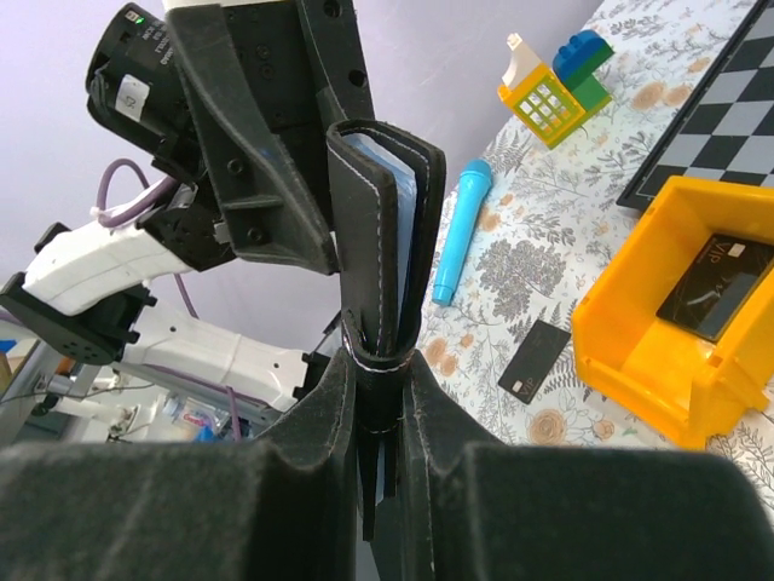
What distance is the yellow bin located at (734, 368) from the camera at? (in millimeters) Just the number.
291
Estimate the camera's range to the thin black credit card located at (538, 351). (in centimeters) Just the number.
50.3
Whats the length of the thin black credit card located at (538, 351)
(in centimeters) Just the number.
8.3
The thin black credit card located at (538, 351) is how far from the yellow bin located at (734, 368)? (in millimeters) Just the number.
219
